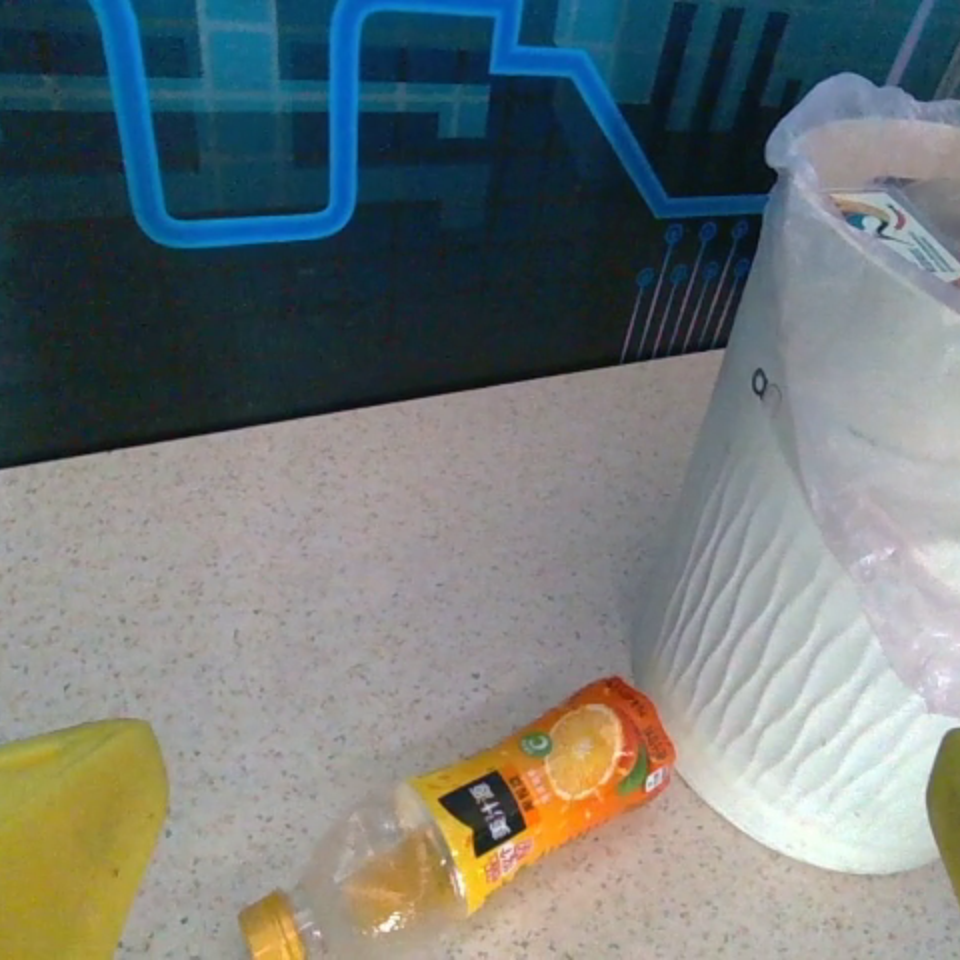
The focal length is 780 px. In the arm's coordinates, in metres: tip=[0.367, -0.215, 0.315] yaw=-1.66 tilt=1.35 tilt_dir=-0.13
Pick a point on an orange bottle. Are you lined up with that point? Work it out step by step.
Orange bottle: pixel (475, 821)
Spot straight below the gripper: below the picture
Offset right in the picture ≈ 0.015 m
Offset up in the picture ≈ 0.109 m
Picture right, in the arm's axes = (cos(yaw), sin(yaw)) = (cos(-1.66), sin(-1.66)) = (-0.089, -0.996)
Picture up, in the arm's axes = (-sin(yaw), cos(yaw)) = (0.996, -0.089)
Move = offset right × picture right + offset up × picture up = 0.015 × (-0.089, -0.996) + 0.109 × (0.996, -0.089) = (0.107, -0.025) m
Target = tip + move = (0.367, -0.215) + (0.107, -0.025) = (0.474, -0.240) m
Length of the move = √(0.107² + (-0.025)²) = 0.110 m
Lined up (within 0.02 m)? 0.110 ≥ 0.02, so no
